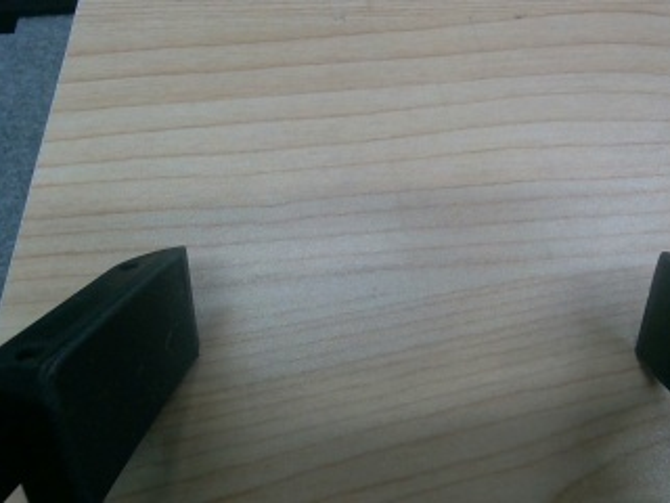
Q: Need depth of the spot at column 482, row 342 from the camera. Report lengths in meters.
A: About 0.098 m
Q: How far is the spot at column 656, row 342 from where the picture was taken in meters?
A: About 0.078 m
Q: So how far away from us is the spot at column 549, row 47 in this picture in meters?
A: About 0.130 m
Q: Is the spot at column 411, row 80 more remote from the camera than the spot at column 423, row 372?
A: Yep
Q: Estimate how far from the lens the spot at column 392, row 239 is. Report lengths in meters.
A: About 0.109 m
